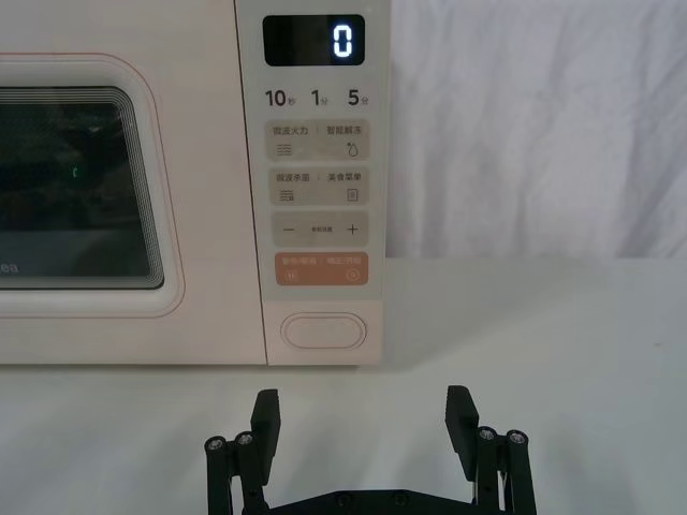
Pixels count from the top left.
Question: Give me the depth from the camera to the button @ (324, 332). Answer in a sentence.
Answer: The z-distance from the camera to the button @ (324, 332) is 286 mm.

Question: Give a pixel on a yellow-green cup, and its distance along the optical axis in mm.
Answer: I can't answer that: there isn't a yellow-green cup in the photo.

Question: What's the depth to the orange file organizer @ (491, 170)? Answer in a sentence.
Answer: I can't find the orange file organizer in this picture.

